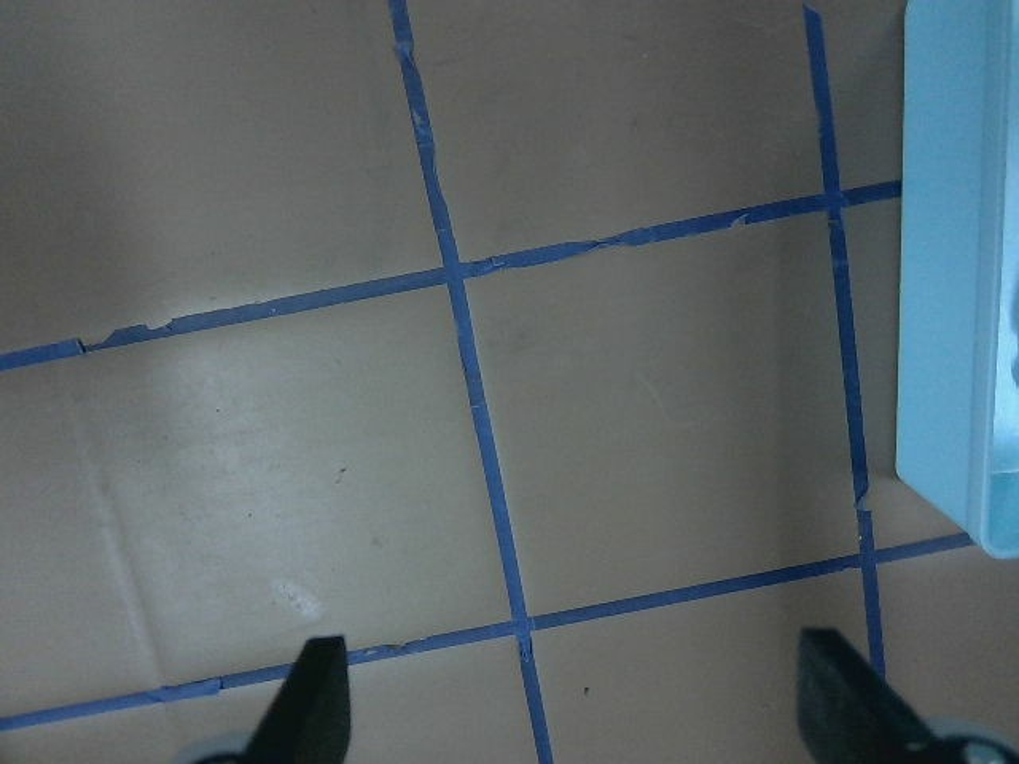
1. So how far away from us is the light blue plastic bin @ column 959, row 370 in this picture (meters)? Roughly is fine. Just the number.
0.40
